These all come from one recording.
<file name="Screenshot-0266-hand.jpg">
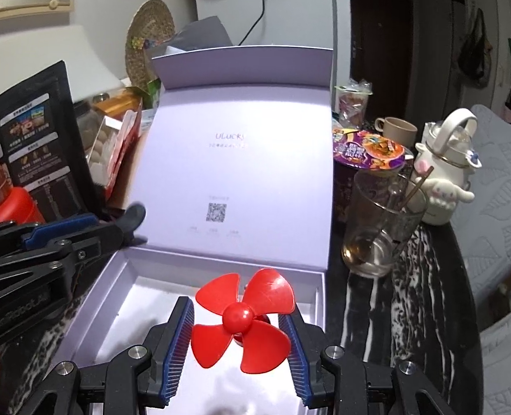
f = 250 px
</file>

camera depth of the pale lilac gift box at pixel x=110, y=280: 9 inches
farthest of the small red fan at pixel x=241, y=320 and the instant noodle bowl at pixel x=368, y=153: the instant noodle bowl
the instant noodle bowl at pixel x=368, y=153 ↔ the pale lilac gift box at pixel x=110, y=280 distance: 14 inches
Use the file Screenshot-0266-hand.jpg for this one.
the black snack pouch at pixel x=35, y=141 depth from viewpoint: 9 inches
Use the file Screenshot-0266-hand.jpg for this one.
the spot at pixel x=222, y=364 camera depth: 8 inches
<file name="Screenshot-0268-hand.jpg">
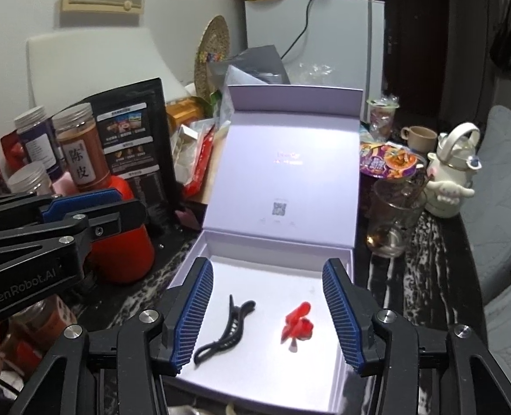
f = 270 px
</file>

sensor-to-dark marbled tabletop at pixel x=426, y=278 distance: 14 inches
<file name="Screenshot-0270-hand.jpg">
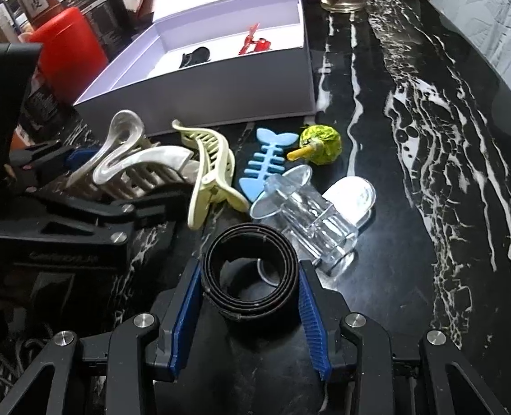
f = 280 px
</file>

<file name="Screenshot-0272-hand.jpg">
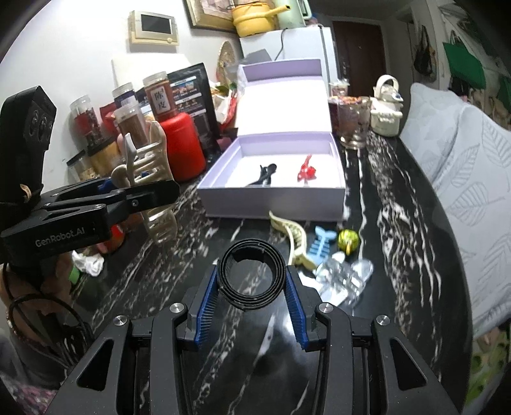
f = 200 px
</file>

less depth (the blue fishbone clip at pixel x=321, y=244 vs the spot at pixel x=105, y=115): the blue fishbone clip at pixel x=321, y=244
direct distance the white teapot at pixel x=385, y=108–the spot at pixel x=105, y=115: 31 inches
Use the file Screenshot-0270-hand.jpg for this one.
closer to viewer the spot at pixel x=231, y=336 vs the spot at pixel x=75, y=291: the spot at pixel x=231, y=336
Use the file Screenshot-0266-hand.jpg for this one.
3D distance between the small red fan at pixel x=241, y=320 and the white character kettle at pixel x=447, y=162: 14 inches
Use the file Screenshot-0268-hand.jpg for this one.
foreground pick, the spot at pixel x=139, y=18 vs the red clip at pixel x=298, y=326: the red clip at pixel x=298, y=326
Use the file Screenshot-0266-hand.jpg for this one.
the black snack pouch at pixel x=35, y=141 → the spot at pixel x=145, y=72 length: 13 inches
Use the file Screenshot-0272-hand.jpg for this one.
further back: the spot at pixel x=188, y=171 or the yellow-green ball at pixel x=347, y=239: the spot at pixel x=188, y=171
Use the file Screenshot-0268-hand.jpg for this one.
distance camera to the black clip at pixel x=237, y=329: 12 inches
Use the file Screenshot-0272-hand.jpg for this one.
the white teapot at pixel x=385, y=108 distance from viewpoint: 16 inches
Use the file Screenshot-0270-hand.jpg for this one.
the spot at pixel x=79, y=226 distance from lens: 4 inches
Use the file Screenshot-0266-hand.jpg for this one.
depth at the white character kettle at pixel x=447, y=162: 11 inches
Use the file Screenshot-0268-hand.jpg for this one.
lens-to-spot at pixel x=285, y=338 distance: 12 inches
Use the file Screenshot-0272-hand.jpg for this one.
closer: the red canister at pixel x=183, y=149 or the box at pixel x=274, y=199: the box
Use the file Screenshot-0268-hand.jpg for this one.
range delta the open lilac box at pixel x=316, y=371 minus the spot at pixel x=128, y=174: -5 inches
